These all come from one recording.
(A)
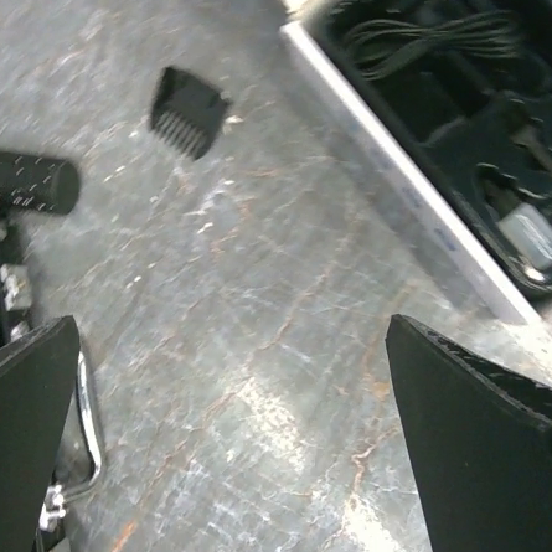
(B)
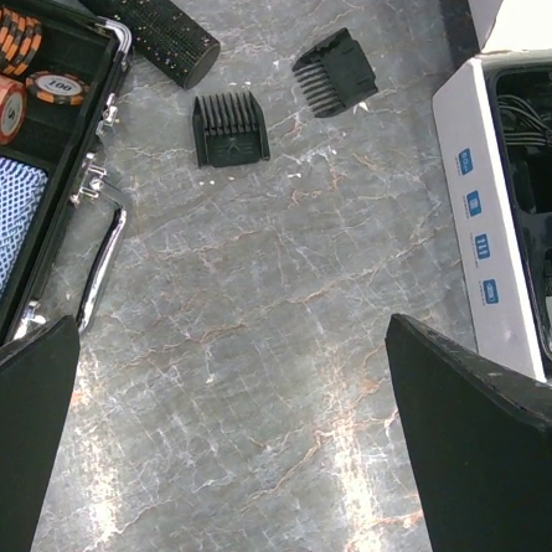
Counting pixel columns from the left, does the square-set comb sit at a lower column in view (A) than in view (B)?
yes

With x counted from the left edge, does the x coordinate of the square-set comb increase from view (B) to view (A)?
no

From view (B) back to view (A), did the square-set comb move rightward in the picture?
no

